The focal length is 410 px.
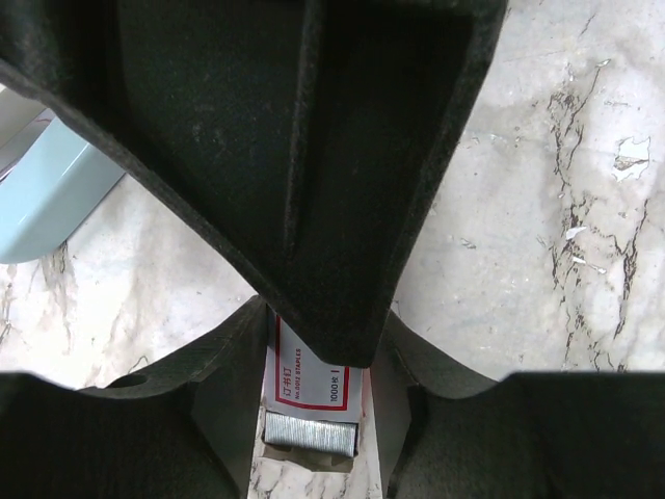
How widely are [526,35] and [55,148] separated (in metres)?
0.164

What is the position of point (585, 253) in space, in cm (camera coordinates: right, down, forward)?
(8.6, 0.0, 14.0)

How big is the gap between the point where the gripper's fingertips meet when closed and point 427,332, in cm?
4.2

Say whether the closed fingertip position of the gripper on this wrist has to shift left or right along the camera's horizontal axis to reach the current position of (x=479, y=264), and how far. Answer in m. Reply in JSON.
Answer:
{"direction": "right", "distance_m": 0.058}

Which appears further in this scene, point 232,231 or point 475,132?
point 475,132

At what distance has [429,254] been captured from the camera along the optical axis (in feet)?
0.486

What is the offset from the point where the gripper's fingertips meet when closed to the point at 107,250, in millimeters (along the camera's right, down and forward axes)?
(-89, -21, 20)

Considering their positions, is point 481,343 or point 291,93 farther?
point 481,343

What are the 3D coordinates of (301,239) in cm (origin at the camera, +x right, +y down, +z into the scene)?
(-0.7, -0.3, 8.0)

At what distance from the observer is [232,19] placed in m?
0.062

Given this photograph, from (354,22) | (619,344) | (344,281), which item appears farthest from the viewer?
(619,344)

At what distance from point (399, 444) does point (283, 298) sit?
3.7cm

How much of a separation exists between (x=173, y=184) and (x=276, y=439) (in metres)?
0.105

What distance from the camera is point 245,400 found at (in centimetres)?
11.1

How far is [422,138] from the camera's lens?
6.7 centimetres

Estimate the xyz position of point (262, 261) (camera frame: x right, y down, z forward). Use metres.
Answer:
(-0.015, 0.001, 0.082)

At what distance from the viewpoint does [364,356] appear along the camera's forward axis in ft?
0.310

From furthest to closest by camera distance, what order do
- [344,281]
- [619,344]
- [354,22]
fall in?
[619,344], [344,281], [354,22]

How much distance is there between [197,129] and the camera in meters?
0.070

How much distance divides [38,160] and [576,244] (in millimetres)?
188

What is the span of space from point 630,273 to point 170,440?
149mm

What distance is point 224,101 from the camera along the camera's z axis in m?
0.067

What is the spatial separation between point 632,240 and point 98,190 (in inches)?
7.69

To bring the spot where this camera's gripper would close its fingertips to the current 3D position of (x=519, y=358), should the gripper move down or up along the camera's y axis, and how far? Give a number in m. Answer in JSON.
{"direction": "down", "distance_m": 0.019}

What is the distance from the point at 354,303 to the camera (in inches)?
3.39

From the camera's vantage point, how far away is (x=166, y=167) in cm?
7.1

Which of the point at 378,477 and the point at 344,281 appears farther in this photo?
the point at 378,477
